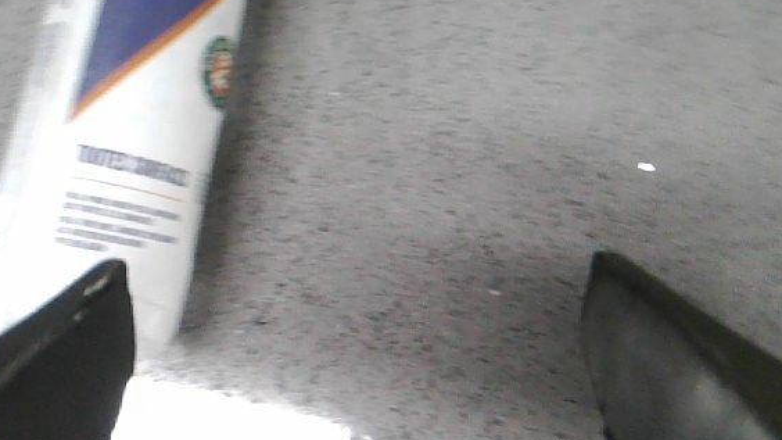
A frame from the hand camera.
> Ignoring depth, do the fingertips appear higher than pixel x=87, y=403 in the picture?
Yes.
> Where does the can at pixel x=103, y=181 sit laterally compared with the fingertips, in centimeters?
The arm's lateral step to align the jaws with the can at pixel x=103, y=181 is 9.1 centimeters to the left.
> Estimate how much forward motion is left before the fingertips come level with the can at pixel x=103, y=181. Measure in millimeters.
Looking down the gripper's axis, the fingertips are behind the can at pixel x=103, y=181 by 114 millimeters.
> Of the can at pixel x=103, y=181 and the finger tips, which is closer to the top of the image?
The can at pixel x=103, y=181 is closer to the top edge than the finger tips.
